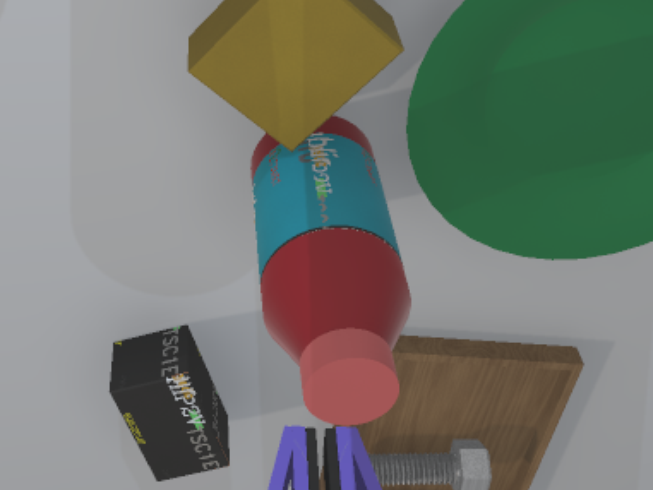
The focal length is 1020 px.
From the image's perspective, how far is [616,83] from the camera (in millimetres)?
407

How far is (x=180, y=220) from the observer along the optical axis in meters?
0.43

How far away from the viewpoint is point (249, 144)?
0.41 metres

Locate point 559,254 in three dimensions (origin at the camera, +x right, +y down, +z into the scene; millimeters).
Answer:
(97, 4, 443)

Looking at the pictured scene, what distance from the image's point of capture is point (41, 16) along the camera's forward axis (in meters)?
0.37

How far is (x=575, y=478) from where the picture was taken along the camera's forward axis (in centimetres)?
56.3

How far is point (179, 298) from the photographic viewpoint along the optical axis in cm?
45.7

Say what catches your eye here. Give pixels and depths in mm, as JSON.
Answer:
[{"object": "block", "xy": [293, 41], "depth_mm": 352}, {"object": "bolt", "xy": [439, 468], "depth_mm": 516}, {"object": "bottle", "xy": [331, 269], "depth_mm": 333}, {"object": "box", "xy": [170, 403], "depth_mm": 451}, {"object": "tray", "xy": [472, 405], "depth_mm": 515}, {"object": "plate", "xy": [605, 89], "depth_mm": 408}]

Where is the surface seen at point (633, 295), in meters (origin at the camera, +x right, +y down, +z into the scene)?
(0.139, 0.023, 0.484)

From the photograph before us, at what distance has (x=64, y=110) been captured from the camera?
391mm

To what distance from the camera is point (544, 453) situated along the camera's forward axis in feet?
1.73
